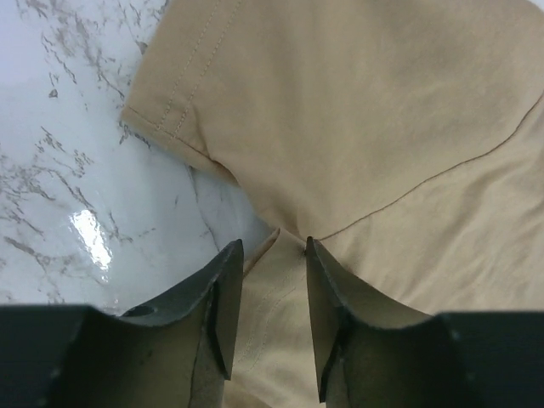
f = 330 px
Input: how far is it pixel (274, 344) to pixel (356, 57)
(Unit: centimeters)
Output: Approx. 14.7 cm.
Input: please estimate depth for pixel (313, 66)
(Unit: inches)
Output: Approx. 5.9 in.
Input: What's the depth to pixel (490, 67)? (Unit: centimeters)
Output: Approx. 18.1 cm.
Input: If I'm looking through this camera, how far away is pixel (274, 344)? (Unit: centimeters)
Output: Approx. 17.0 cm.
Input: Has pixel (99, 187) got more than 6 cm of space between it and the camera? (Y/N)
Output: Y.
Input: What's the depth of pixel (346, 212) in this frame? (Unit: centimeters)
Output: Approx. 17.0 cm.
